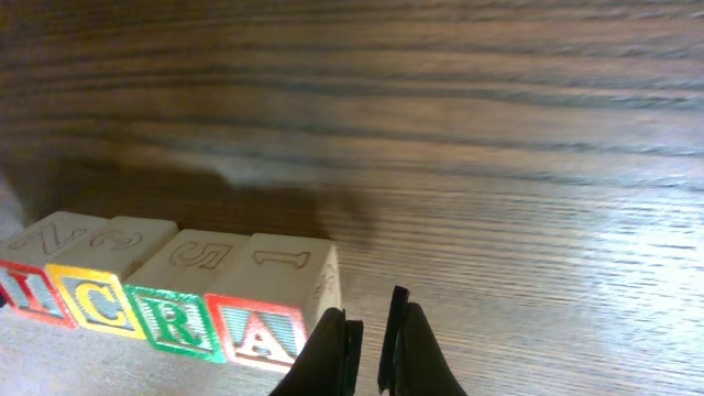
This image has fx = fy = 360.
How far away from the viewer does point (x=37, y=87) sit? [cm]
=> 12.1cm
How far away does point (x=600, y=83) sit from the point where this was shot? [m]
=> 0.080m
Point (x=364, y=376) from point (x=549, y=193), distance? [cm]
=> 10.6cm
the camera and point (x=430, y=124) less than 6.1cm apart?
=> No
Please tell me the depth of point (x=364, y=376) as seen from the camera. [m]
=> 0.150m
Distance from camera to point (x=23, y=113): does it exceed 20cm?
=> No
